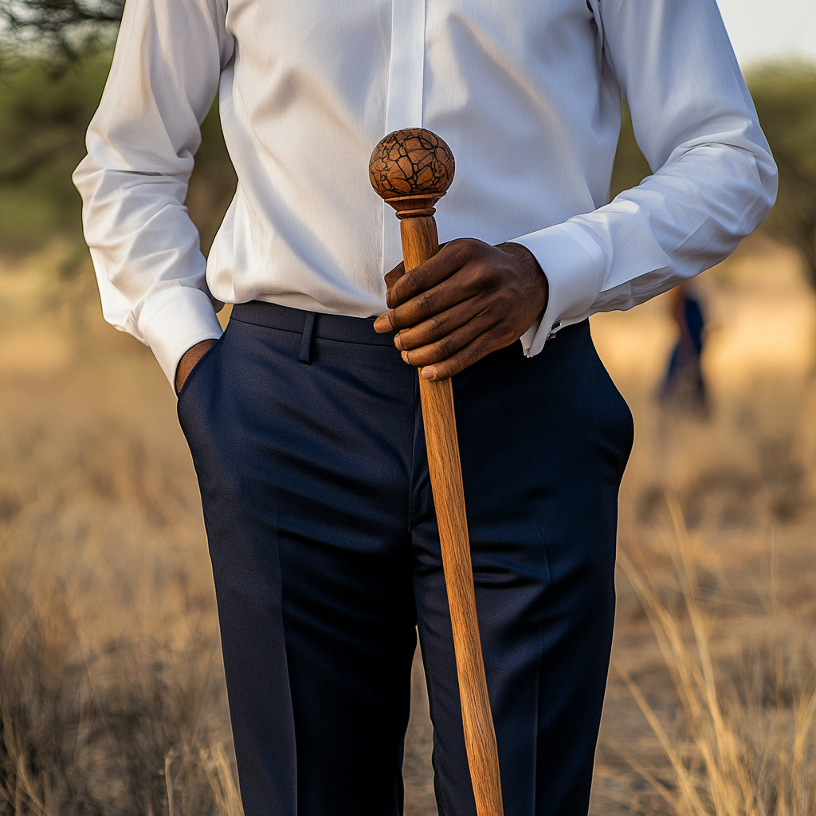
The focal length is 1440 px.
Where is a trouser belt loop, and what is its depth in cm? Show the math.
Pixel: (307, 339)
Endpoints: (304, 362), (310, 311)
Apparent size = √((310 − 304)² + (362 − 311)²) = 51 px
Physical size ≈ 4.6 cm
Depth = focal length × physical size ÷ apparent size = 1440 × 4.6 ÷ 51 = 129.9 cm
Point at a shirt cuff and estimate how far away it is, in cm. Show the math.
Pixel: (564, 278)
Endpoints: (536, 353), (575, 225)
Apparent size = √((575 − 536)² + (353 − 225)²) = 134 px
Physical size ≈ 11.3 cm
Depth = focal length × physical size ÷ apparent size = 1440 × 11.3 ÷ 134 = 121.4 cm
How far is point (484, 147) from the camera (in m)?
1.285
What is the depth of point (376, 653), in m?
1.346
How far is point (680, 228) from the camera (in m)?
1.266
